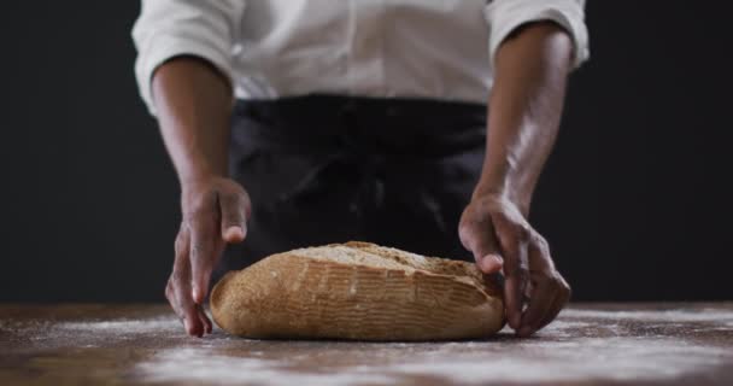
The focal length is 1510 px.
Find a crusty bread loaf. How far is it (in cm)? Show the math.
Pixel: (358, 297)
Opposite edges: (211, 294), (500, 299)
Size in pixels = sqrt((500 - 211)^2 + (299 - 294)^2) = 289 px
Actual size: about 30.0 cm
Depth = focal length * actual size / size in pixels = 1510 * 30.0 / 289 = 156.7 cm
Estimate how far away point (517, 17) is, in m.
1.91
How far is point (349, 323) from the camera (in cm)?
154.6
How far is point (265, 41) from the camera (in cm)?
203.5
